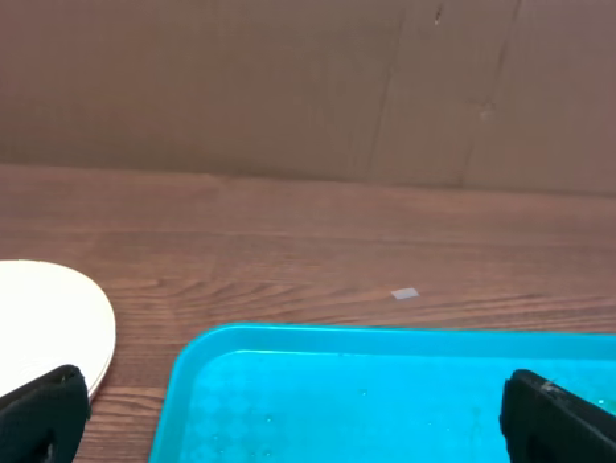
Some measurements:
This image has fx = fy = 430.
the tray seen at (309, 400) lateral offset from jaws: right: 1.0 cm
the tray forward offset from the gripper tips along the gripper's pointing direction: 14.2 cm
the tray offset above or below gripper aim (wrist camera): down: 15.5 cm
